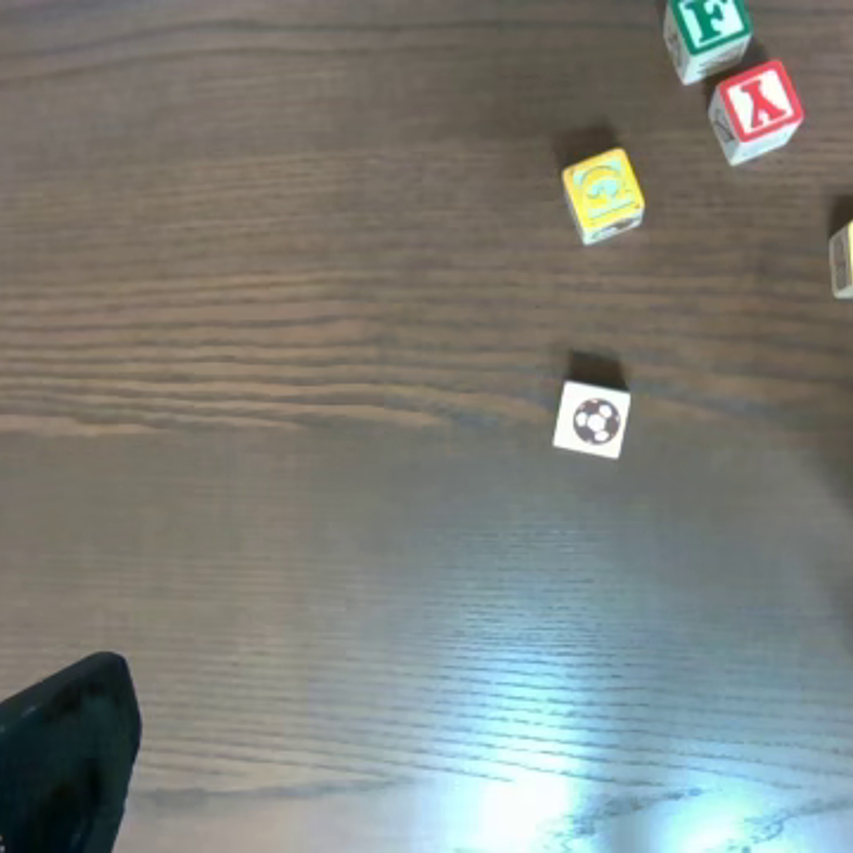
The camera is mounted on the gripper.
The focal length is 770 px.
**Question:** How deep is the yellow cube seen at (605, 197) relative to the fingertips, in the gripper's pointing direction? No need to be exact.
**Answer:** 29 centimeters or so.

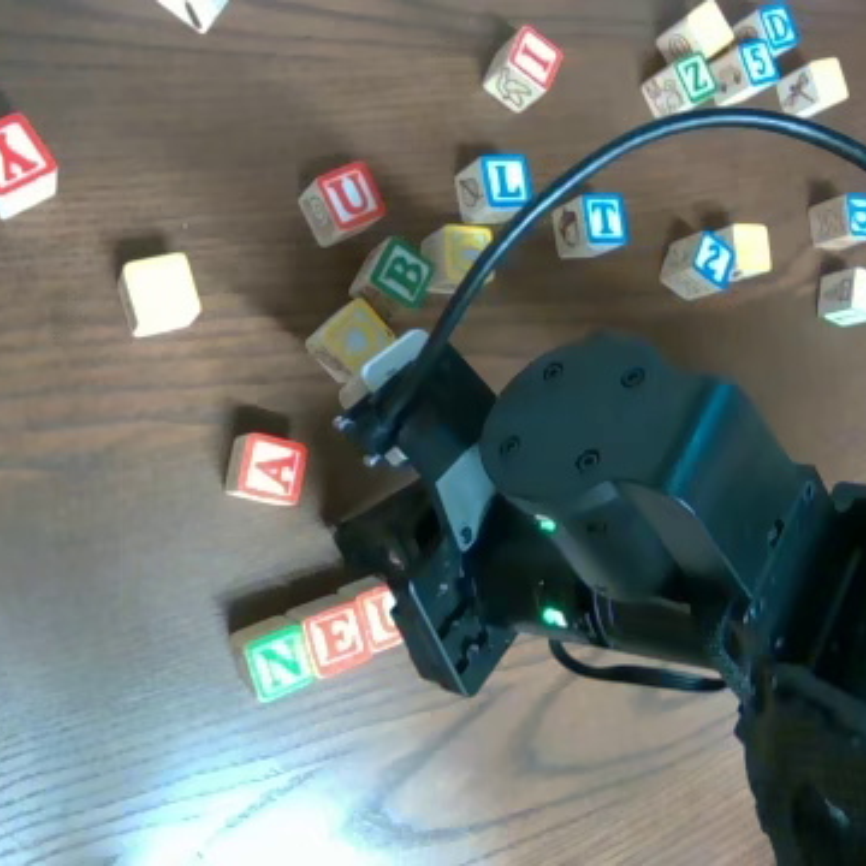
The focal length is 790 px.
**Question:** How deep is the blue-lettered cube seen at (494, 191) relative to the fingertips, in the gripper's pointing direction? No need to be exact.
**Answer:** 38 centimeters or so.

